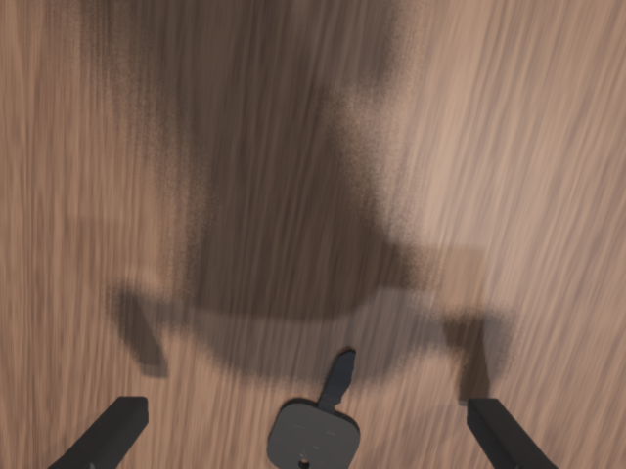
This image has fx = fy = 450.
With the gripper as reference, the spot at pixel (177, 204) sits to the left.
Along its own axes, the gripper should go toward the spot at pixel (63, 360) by 8.7 cm left and 0.5 cm up.
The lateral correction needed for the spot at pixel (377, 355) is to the right.
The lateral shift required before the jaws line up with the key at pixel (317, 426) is 0.3 cm right.
